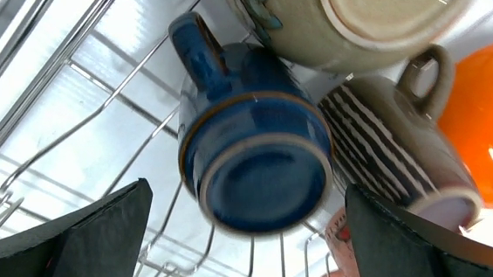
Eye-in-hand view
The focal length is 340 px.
the depth move for the orange-outside bowl at (489, 120) to reach the dark blue mug, relative to the camera, is closer
The photo shows the dark blue mug, relative to the orange-outside bowl at (489, 120), on the left.
